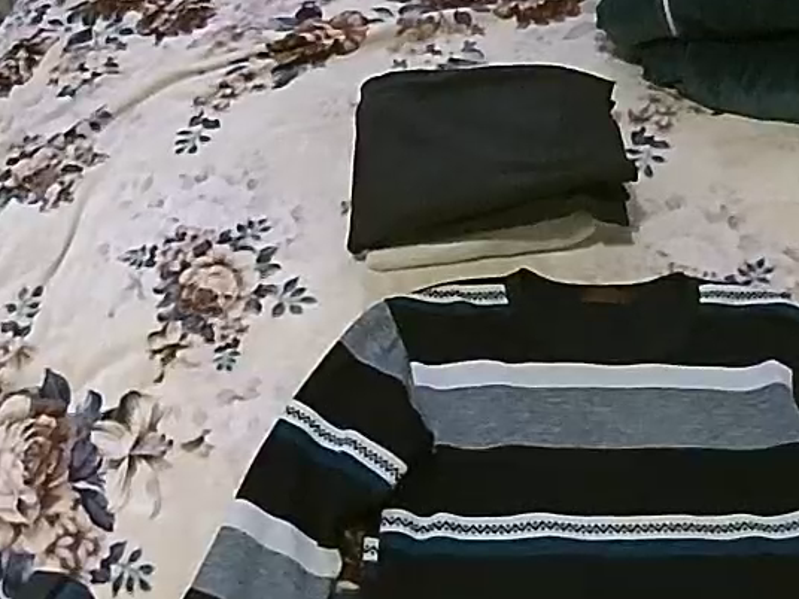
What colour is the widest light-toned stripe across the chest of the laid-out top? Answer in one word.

Grey

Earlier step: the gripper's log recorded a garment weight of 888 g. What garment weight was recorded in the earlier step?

888 g

Work out how far the bed at 109,133 is from the camera's viewpoint.

Its depth is about 1.039 metres.

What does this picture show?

A striped long-sleeved top is laid out on a floral bedspread, with dark folded clothes beyond it.

Is the dark folded garment at 489,163 more than 0.41 metres in width?

no

